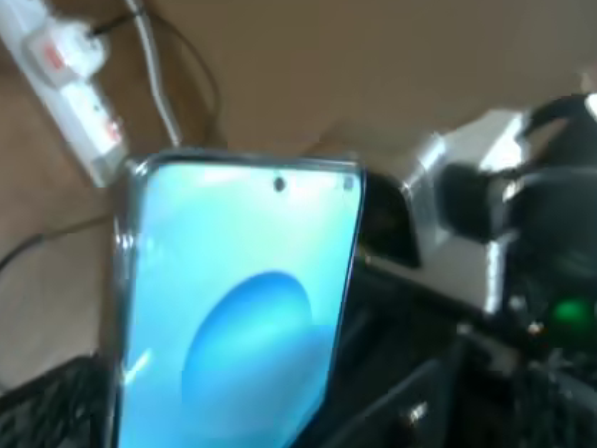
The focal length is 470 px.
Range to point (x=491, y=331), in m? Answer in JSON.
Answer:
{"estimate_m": 0.148}
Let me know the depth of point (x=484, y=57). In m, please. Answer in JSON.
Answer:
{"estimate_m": 0.800}
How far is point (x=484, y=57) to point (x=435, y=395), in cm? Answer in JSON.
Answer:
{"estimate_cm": 80.1}
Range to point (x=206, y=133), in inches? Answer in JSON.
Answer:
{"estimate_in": 30.8}
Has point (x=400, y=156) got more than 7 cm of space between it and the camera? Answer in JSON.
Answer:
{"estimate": true}
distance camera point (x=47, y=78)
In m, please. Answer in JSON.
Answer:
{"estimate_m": 0.410}
